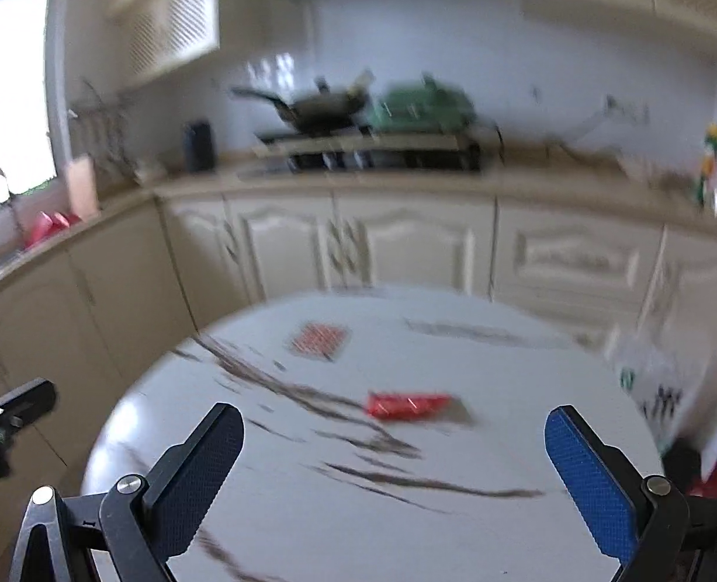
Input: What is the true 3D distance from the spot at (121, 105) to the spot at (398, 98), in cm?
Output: They're about 143.6 cm apart.
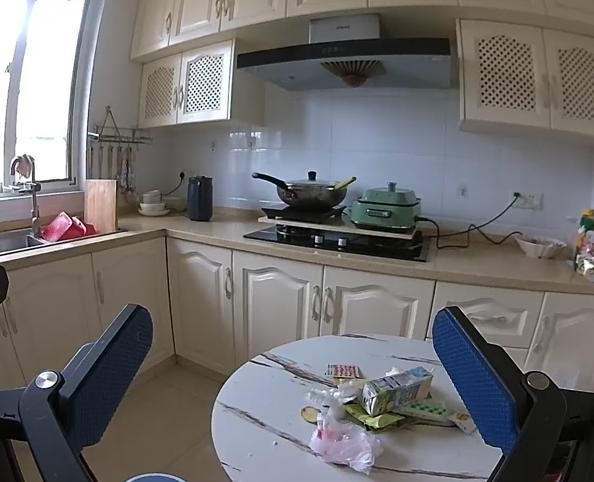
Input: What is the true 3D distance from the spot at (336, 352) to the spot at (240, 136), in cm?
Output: They're about 144.9 cm apart.
